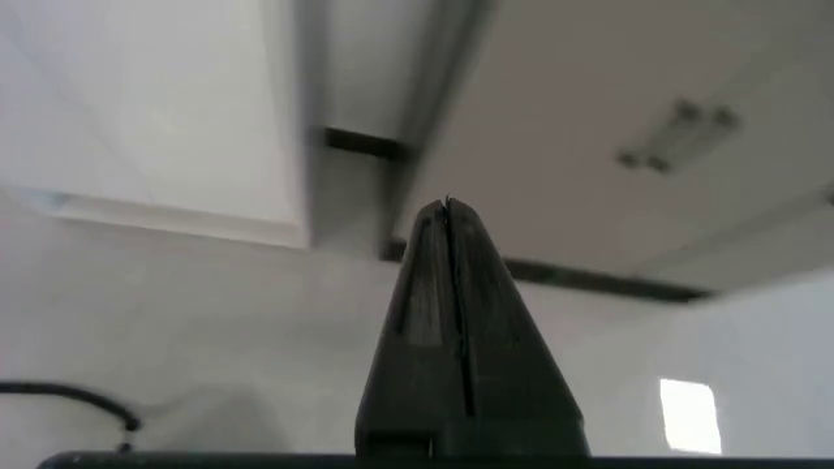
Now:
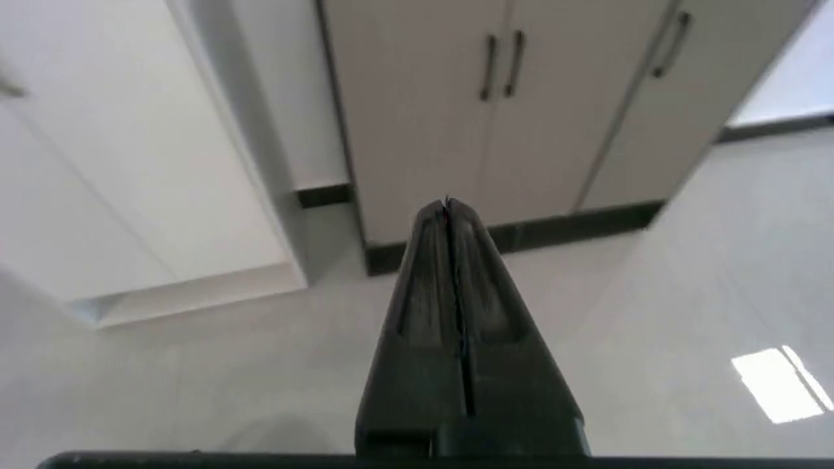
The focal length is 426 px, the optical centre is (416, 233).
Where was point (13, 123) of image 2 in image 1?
out of view
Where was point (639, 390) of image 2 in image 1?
out of view
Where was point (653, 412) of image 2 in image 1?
out of view
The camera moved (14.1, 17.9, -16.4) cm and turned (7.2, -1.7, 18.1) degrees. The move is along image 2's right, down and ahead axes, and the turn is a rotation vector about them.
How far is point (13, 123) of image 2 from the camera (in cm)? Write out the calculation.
Match in image 1: out of view, so can't triangulate
Estimated depth: about 63.6 cm
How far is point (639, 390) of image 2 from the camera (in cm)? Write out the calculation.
Match in image 1: out of view, so can't triangulate
Estimated depth: about 103.1 cm
